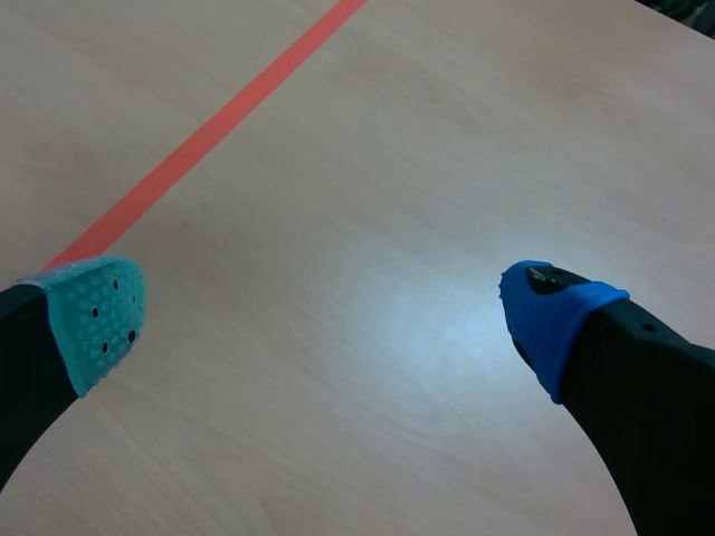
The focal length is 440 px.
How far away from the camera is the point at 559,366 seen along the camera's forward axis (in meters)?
0.091

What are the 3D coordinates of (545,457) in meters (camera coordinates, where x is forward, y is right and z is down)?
(0.280, 0.117, 0.124)

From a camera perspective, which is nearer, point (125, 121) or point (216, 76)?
point (125, 121)

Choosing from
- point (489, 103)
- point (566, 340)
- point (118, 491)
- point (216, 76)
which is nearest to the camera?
point (566, 340)

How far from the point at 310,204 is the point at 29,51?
0.846 ft

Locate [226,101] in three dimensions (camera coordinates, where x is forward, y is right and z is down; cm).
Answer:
(35.2, -11.2, -13.4)

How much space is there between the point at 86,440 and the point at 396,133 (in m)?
0.305

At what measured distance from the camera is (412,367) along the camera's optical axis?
0.291 m

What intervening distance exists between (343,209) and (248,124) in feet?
0.345

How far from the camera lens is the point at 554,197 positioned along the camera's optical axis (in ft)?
1.197

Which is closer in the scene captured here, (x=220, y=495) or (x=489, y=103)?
(x=220, y=495)

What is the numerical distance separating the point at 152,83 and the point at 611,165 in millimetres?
399

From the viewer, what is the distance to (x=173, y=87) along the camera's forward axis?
1.148 feet

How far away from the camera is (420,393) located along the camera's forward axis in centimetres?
28.5

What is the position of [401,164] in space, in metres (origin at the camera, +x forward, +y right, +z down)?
(0.354, 0.030, -0.082)

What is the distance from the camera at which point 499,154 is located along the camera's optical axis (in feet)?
1.226

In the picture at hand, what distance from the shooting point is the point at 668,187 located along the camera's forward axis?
388 mm

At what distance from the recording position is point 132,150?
1.057ft

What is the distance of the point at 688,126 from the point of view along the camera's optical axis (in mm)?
424

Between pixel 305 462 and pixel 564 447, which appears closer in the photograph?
pixel 305 462

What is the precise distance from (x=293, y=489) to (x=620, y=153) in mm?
389

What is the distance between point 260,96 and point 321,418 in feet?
0.845

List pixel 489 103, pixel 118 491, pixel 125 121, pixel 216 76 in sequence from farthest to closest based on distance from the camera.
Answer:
pixel 489 103
pixel 216 76
pixel 125 121
pixel 118 491
